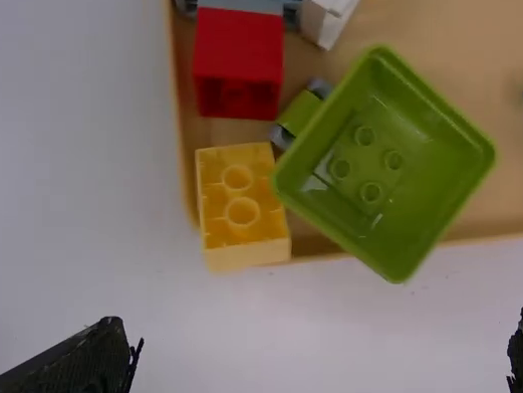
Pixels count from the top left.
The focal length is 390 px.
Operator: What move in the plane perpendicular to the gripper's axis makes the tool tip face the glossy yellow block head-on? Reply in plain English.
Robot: The horizontal and vertical correction to target the glossy yellow block is 2.8 cm left and 0.6 cm up.
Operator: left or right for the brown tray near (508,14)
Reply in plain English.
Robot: The brown tray is positioned to the gripper's right.
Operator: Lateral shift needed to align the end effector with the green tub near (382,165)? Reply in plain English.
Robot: Measured sideways from the fingers, the position of the green tub is 2.8 cm right.
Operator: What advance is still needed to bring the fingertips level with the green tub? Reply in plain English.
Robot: Along the tool axis, the green tub sits beyond the tool tip by 8.5 cm.
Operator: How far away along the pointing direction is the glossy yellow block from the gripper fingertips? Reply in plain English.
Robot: In the gripper's forward direction, the gap from the tips to the glossy yellow block measures 6.8 cm.
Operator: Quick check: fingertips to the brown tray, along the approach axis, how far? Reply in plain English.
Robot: Ignoring sideways offset, the brown tray is ahead of the fingertips along the gripper's pointing direction by 14.0 cm.
